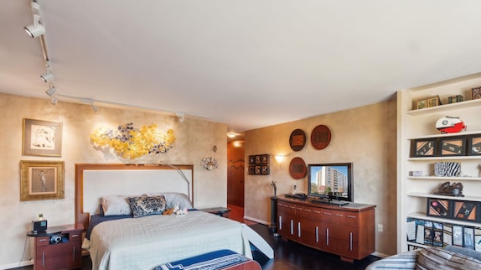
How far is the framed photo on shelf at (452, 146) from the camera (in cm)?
290.4
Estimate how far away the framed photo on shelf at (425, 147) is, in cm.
313.7
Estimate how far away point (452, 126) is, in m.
2.898
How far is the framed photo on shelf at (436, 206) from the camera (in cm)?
303.7
